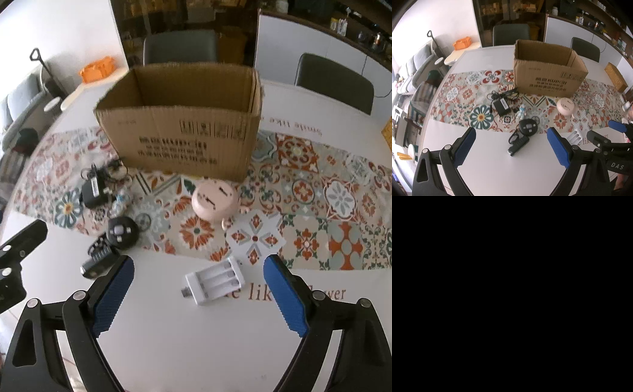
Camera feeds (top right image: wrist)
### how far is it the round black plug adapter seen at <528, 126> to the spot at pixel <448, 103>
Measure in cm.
35.5 centimetres

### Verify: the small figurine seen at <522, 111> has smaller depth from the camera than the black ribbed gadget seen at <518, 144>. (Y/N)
N

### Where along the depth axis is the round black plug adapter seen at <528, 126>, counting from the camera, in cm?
25.7 centimetres

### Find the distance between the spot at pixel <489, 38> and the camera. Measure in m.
1.035 metres

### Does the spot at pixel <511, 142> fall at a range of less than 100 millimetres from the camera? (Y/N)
N

